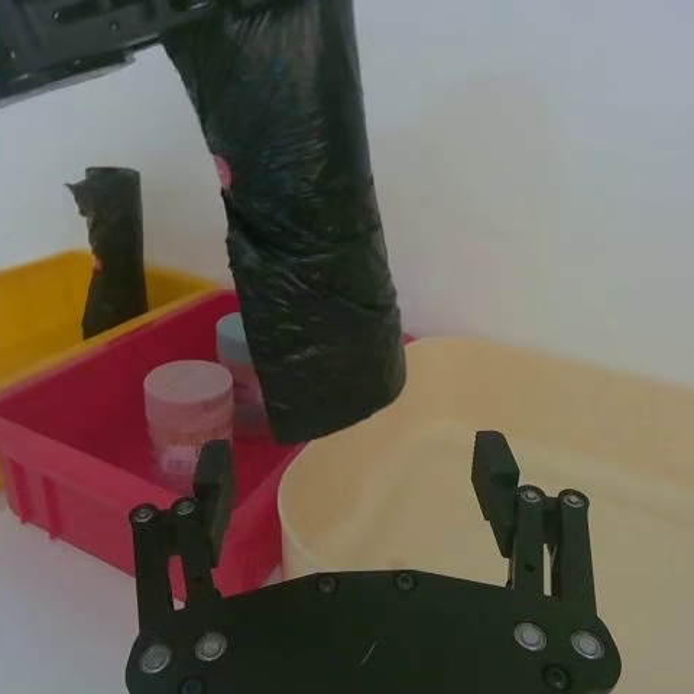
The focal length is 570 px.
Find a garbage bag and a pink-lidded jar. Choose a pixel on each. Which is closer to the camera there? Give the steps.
Garbage bag: pixel (272, 75), depth: about 14.5 cm
Pink-lidded jar: pixel (188, 393), depth: about 30.5 cm
Comparison: 14.5 < 30.5
Closer: garbage bag
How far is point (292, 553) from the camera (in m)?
0.23
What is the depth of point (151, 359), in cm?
41.3
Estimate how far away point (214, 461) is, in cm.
16.3
